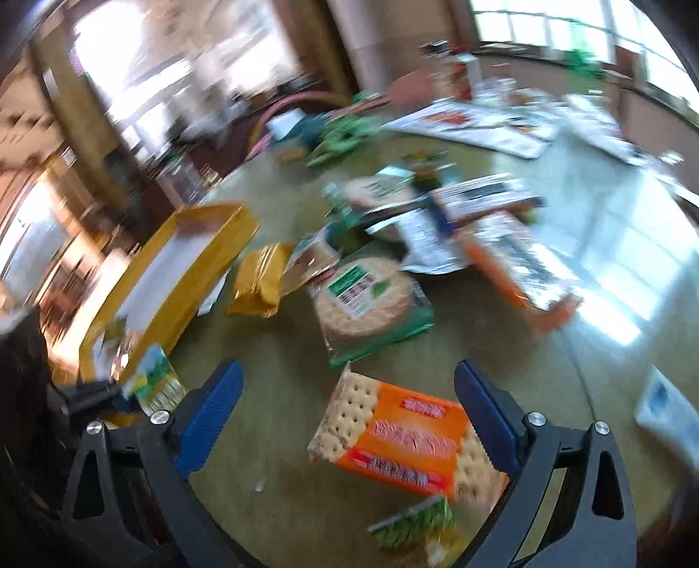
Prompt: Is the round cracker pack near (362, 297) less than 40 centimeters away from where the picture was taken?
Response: yes

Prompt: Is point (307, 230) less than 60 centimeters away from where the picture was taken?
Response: yes

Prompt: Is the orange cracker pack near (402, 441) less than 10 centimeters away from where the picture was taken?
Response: no

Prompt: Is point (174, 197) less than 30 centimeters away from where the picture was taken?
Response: no

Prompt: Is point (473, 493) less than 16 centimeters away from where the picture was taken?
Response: yes

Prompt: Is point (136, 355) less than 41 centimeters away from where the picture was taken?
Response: yes

